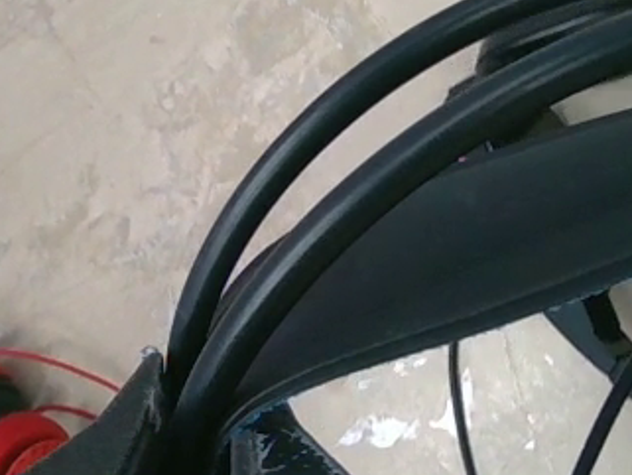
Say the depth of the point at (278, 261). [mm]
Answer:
About 104 mm from the camera.
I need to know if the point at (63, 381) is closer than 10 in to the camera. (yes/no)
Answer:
No.
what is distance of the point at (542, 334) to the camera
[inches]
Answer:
The camera is 14.8 in from the point at (542, 334).
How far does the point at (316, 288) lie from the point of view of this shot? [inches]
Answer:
Maybe 4.3 in.
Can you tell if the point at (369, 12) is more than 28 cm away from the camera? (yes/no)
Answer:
Yes.
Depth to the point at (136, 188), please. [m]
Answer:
Around 0.486 m.
